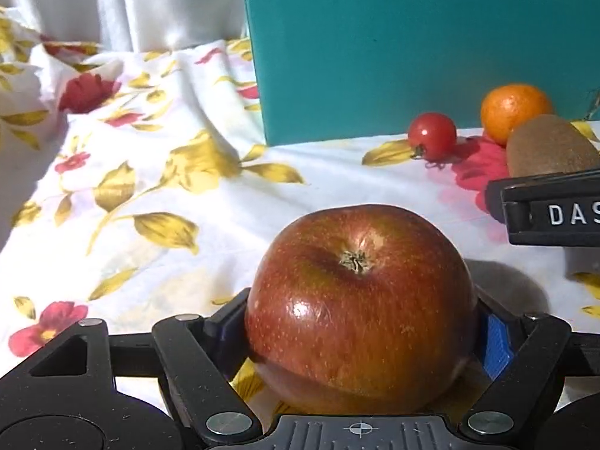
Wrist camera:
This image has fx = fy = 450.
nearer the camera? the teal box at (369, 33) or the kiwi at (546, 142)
kiwi

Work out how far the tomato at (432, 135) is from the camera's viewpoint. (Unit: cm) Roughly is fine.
24

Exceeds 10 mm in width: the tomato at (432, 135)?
yes

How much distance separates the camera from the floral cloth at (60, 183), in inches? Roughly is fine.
10

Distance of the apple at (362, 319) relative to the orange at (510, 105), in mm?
180

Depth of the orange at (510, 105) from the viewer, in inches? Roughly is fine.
9

